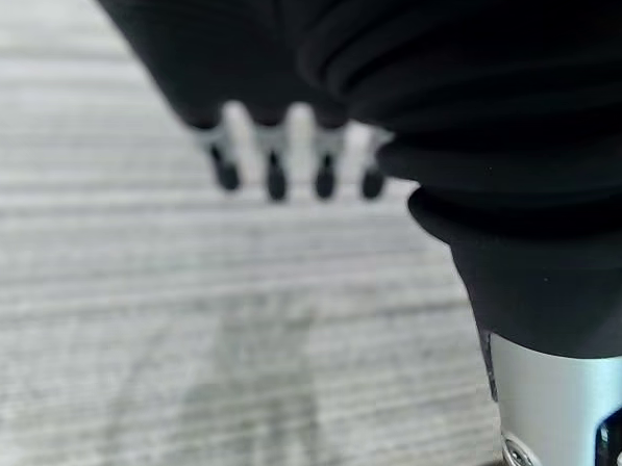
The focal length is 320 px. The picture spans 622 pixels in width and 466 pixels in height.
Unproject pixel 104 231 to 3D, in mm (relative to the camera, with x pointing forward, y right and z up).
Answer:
(285, -177, 1)

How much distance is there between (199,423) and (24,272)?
18.4cm

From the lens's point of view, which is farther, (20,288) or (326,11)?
(20,288)

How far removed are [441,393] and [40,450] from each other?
0.832 ft

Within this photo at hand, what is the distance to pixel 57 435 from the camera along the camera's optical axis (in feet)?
0.624

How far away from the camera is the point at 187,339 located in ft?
0.763

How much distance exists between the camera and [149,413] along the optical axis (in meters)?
0.202

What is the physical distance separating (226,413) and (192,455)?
0.028 meters

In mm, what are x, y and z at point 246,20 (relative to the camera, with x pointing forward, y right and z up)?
(74, -14, 46)

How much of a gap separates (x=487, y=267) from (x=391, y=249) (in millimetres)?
228

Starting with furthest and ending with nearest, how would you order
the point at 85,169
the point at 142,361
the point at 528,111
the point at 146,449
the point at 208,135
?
1. the point at 85,169
2. the point at 142,361
3. the point at 146,449
4. the point at 208,135
5. the point at 528,111

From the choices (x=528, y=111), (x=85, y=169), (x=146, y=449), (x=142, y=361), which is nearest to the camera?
(x=528, y=111)

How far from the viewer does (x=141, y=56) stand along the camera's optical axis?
0.279 ft

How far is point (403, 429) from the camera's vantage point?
0.208 m

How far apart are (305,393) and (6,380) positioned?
7.58 inches

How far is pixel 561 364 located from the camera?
0.074m

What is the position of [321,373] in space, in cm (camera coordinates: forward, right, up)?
(22.4, 0.7, -10.0)

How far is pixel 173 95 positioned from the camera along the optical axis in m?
0.098

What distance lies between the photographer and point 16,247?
0.877 ft

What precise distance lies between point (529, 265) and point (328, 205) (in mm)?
265

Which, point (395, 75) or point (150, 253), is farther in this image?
point (150, 253)

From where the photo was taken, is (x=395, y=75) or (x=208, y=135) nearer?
(x=395, y=75)

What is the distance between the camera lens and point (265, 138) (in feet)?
0.483
